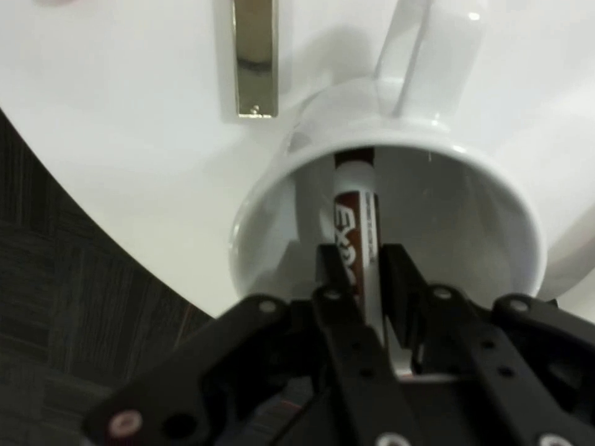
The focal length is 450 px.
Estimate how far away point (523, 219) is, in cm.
13.4
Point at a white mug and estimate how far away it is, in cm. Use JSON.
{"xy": [458, 217], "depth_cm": 18.7}
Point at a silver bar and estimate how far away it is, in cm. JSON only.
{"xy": [249, 59], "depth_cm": 17.7}
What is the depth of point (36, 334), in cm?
148.7
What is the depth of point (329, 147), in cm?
12.1
